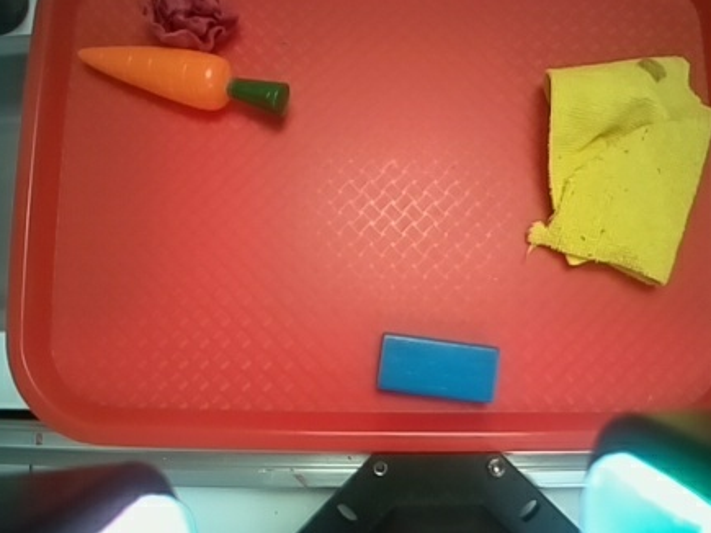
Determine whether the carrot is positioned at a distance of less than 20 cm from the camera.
Nope.
